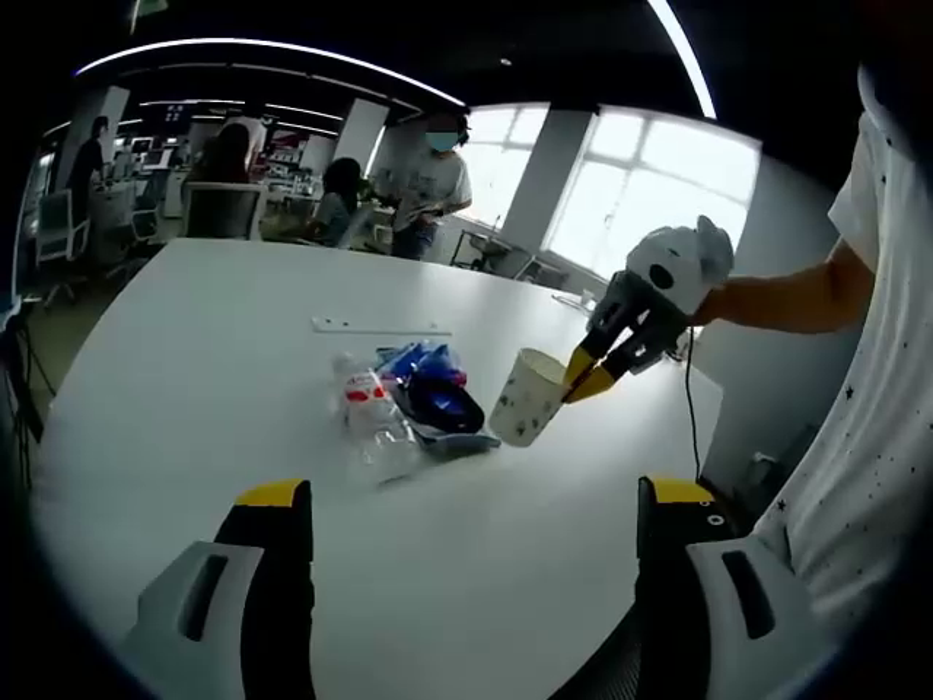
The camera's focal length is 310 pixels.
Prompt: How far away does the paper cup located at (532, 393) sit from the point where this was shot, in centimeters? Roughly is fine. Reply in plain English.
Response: Along the camera's viewing axis, the paper cup located at (532, 393) is 26 centimeters out.

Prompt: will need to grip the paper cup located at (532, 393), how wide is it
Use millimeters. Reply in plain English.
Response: To grasp the paper cup located at (532, 393), the gripper must open about 54 millimeters.

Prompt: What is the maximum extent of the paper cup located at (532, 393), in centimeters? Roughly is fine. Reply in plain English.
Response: The longest visible dimension of the paper cup located at (532, 393) is 9 centimeters.

